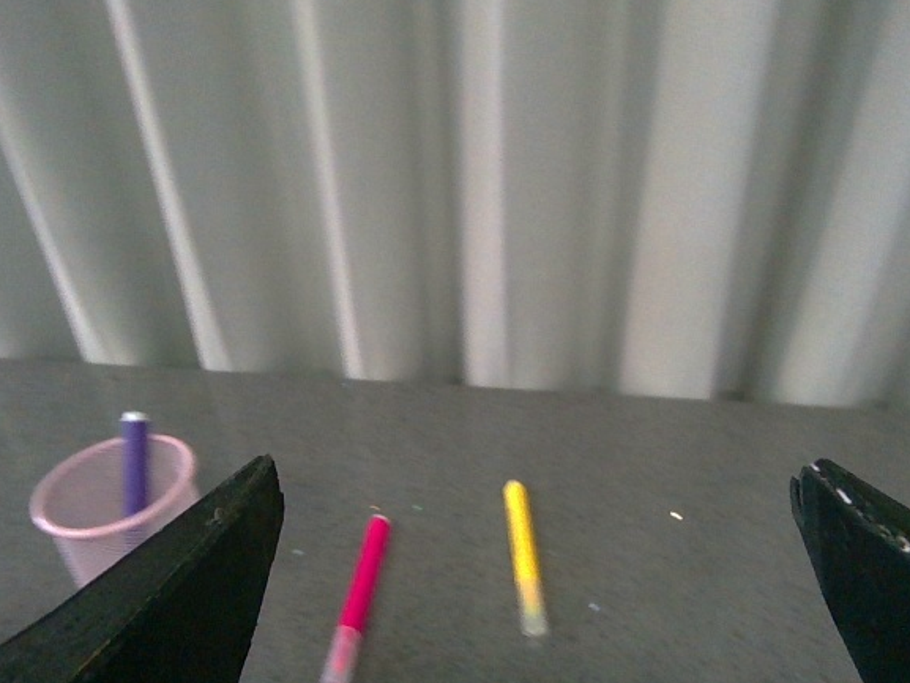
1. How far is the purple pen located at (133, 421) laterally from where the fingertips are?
0.230 m to the left
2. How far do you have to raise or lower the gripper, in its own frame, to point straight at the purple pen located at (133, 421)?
0.181 m down
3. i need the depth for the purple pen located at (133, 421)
roughly 0.404 m
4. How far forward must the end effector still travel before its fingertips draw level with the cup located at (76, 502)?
roughly 0.203 m
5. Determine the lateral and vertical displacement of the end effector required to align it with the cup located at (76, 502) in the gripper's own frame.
0.253 m to the left; 0.210 m down
